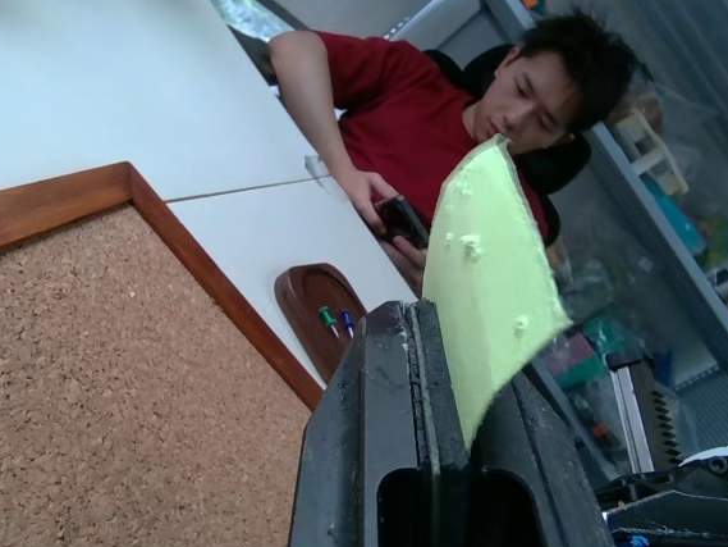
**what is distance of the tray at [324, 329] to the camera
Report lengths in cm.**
29.8 centimeters.

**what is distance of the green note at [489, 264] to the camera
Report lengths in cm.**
6.6 centimeters.

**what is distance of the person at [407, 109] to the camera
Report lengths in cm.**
95.6 centimeters.

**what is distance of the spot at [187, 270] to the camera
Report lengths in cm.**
24.0 centimeters.

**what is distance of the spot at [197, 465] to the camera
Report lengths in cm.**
18.4 centimeters.

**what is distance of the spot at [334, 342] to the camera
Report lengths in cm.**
29.9 centimeters.

